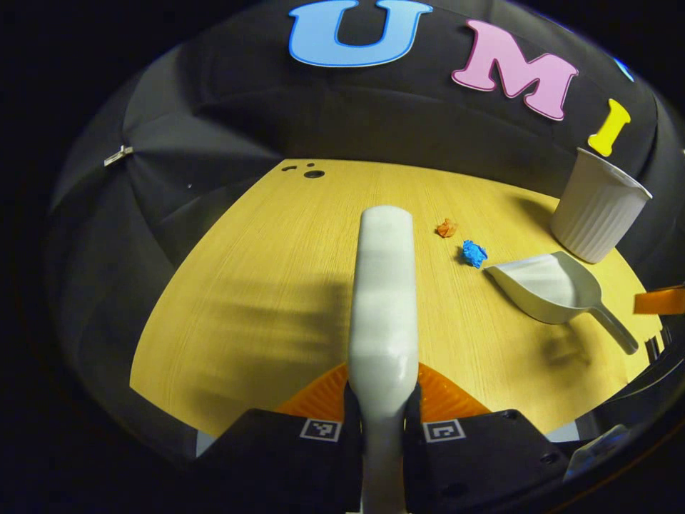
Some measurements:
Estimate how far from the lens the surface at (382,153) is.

approximately 58 cm

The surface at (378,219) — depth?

approximately 15 cm

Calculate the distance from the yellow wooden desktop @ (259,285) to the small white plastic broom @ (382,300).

approximately 22 cm

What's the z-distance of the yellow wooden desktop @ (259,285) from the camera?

approximately 29 cm

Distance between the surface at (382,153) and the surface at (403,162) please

approximately 7 cm

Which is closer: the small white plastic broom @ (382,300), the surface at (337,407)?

the surface at (337,407)

